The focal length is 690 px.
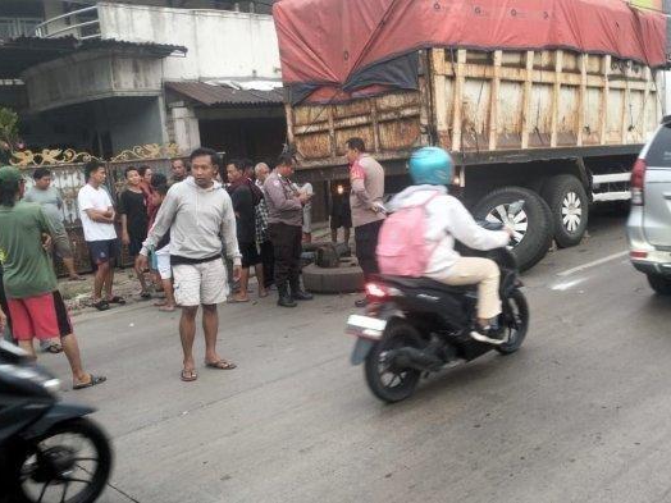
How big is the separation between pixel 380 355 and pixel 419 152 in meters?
1.35

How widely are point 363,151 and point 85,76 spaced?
27.2ft

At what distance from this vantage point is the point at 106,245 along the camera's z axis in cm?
807

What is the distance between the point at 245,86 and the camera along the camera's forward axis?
15140 millimetres

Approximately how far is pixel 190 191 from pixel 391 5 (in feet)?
11.2

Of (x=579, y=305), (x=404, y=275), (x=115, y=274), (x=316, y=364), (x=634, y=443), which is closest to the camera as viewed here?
(x=634, y=443)

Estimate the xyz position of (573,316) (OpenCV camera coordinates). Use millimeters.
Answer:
(2049, 563, 5922)

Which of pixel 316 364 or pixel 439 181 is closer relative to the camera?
pixel 439 181

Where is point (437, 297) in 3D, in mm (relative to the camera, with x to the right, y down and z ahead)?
(637, 288, 4300)

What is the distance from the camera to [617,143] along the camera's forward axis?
9580 mm

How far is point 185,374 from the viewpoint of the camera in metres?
5.22

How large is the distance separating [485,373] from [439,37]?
12.4ft

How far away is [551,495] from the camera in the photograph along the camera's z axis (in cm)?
310

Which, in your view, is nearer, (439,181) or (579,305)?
(439,181)

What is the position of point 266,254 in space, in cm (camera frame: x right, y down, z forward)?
(-86, 3, 864)

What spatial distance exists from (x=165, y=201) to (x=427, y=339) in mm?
2119

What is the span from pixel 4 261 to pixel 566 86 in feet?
22.1

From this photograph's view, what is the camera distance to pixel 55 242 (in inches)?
212

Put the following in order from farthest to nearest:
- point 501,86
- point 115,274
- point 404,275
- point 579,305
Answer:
point 115,274, point 501,86, point 579,305, point 404,275

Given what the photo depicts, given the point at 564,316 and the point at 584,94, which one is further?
the point at 584,94

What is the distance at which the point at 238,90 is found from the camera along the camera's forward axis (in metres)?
14.5

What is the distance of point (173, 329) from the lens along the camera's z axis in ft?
23.1

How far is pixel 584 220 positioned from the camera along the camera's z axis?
898 centimetres
